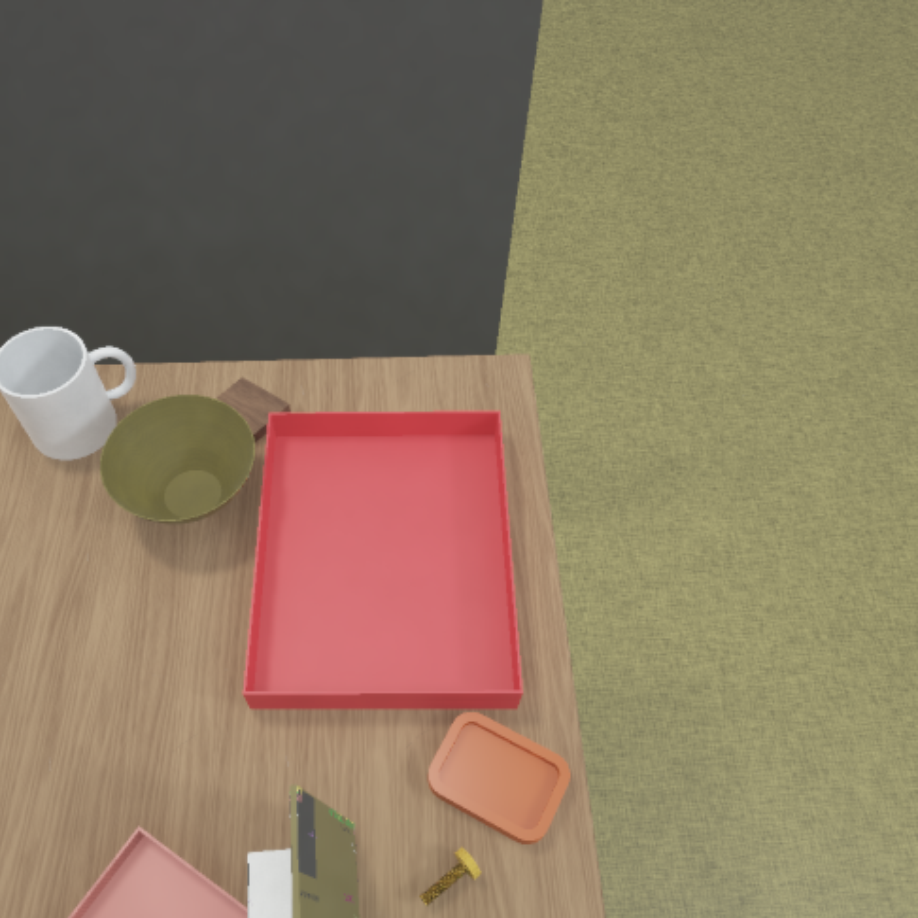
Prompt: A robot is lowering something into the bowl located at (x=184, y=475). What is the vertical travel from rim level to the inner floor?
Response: approximately 6.6 cm

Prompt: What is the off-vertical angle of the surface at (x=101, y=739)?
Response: approximately 90°

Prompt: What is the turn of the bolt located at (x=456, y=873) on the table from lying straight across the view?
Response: approximately 40°

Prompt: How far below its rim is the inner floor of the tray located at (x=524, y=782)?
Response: approximately 0.8 cm

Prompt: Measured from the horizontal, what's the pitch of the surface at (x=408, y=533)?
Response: approximately 0°

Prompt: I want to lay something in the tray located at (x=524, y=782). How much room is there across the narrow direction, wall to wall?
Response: approximately 5.8 cm

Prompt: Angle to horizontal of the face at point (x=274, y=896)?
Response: approximately 0°

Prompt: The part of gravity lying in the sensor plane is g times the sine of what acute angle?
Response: approximately 35°

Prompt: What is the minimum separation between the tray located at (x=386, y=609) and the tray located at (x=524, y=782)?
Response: approximately 0.8 cm

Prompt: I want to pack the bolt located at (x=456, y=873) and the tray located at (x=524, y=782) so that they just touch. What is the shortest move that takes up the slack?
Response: approximately 2.7 cm

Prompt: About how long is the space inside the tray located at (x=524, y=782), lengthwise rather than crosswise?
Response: approximately 8.7 cm

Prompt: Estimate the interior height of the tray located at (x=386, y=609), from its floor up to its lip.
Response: approximately 3.7 cm

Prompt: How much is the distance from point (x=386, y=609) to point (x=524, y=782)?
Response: approximately 19.4 cm

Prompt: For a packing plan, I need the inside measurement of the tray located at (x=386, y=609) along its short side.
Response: approximately 22.5 cm

